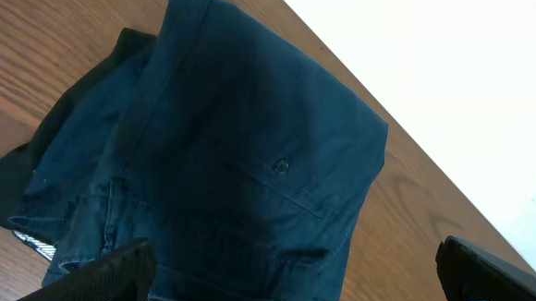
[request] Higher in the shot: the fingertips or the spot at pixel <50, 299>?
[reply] the fingertips
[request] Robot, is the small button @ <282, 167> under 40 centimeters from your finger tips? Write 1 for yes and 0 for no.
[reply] 1
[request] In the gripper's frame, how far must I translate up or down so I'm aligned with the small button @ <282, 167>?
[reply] 7.0 centimeters down
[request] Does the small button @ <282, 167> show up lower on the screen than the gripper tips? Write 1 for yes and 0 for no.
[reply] 0
